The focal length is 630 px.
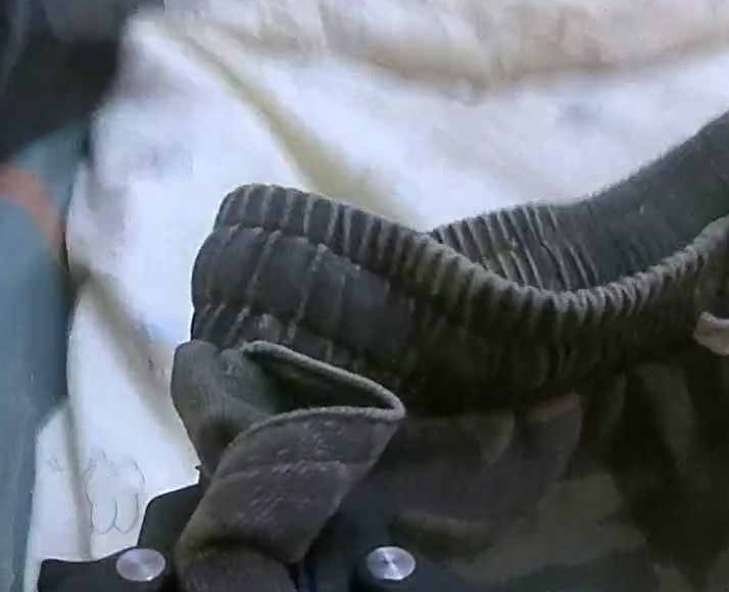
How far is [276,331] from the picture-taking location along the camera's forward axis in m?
0.117

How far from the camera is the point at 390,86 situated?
0.681 metres

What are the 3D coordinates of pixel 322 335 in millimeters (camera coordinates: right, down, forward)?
(-8, 7, 118)

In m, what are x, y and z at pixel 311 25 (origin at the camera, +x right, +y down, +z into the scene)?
(-0.058, -0.345, 0.749)

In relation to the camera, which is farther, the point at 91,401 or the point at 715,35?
the point at 715,35

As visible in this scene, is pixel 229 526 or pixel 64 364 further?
pixel 64 364

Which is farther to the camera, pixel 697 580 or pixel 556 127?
pixel 556 127

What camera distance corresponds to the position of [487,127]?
0.629m

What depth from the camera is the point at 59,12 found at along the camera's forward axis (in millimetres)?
495

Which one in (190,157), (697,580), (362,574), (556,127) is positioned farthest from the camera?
(556,127)

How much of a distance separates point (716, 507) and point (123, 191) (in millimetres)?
442

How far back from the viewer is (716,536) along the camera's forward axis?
16.2cm

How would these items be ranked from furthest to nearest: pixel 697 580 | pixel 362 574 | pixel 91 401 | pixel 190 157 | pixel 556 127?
1. pixel 556 127
2. pixel 190 157
3. pixel 91 401
4. pixel 697 580
5. pixel 362 574

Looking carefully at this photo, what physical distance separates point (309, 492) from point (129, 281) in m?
0.334

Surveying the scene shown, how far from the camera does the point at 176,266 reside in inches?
15.47

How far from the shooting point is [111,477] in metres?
0.277

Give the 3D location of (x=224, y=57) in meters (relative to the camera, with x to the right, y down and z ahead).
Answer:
(-0.144, -0.256, 0.627)

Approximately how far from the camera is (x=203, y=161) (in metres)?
0.490

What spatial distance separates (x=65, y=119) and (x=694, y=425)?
56.3 centimetres

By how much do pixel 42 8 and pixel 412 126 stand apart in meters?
0.373

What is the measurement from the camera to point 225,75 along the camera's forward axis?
1.974 ft

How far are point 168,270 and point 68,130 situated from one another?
25.6 centimetres

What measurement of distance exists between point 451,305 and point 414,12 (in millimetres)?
712
